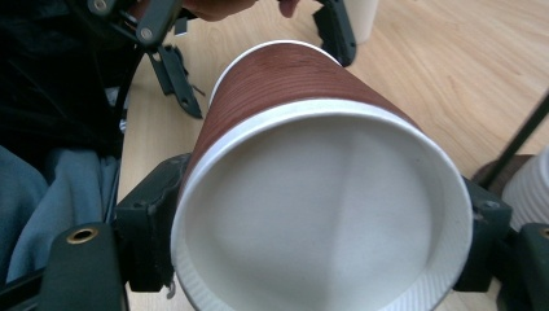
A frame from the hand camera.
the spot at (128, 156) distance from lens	29cm
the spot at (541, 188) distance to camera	16cm
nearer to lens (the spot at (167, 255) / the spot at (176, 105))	the spot at (167, 255)
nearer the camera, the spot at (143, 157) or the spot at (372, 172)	the spot at (372, 172)
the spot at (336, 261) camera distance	7cm
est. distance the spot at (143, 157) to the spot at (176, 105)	8cm
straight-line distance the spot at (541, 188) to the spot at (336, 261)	16cm
